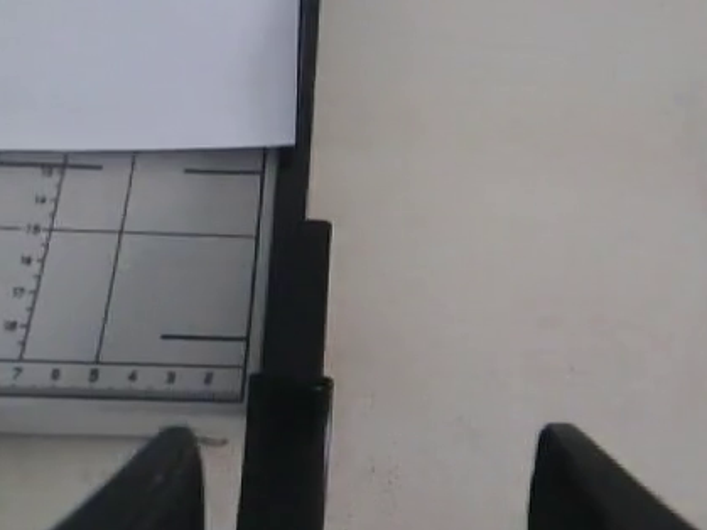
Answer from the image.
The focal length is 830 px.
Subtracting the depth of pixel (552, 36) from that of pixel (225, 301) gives -92 millimetres.
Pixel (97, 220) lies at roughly 246 millimetres from the camera.
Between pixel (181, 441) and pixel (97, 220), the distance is 151 millimetres.
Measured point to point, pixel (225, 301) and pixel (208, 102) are 69 millimetres apart.
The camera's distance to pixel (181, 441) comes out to 109 millimetres.
